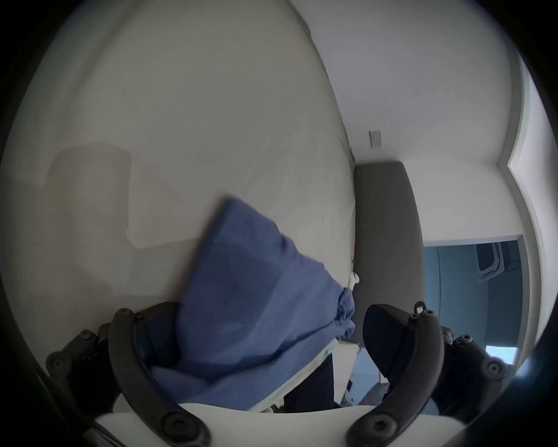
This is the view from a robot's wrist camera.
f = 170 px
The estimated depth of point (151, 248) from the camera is 91mm.
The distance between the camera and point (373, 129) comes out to 1116mm.
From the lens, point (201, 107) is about 118mm away.
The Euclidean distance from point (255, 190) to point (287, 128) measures 166mm.
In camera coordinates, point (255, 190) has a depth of 196mm.
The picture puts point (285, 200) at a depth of 262mm.
